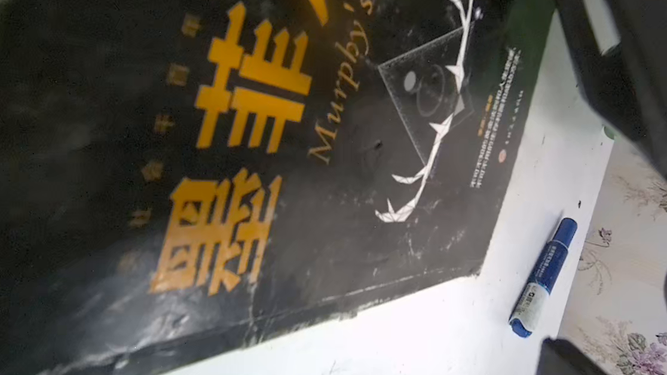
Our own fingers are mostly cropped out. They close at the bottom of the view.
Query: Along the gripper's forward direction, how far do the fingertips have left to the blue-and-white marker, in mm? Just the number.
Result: 217
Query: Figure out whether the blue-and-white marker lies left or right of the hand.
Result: right
